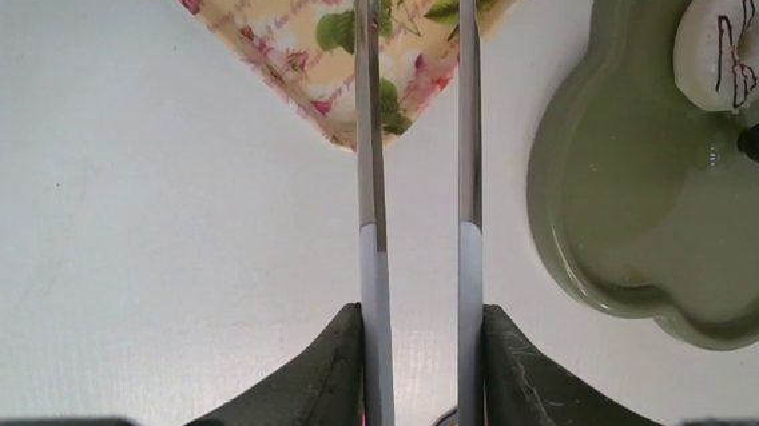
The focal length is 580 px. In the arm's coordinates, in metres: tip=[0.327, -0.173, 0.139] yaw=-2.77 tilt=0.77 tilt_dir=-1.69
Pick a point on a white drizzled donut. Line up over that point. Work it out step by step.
White drizzled donut: pixel (732, 39)
Where the gripper would land: (310, 231)
Gap right in the image: about 0.217 m
Gap up in the image: about 0.091 m
Image right, in the arm's axes = (cos(yaw), sin(yaw)) = (cos(-2.77), sin(-2.77)) = (-0.932, -0.363)
Image up, in the arm's axes = (-sin(yaw), cos(yaw)) = (0.363, -0.932)
Move = gap right * image right + gap up * image up = 0.217 * (-0.932, -0.363) + 0.091 * (0.363, -0.932) = (-0.169, -0.164) m
New position = tip + move = (0.327, -0.173) + (-0.169, -0.164) = (0.158, -0.337) m
Length of the move = sqrt((-0.169)^2 + (-0.164)^2) = 0.235 m
Lined up to begin with (within 0.02 m)? 0.235 >= 0.02, so no
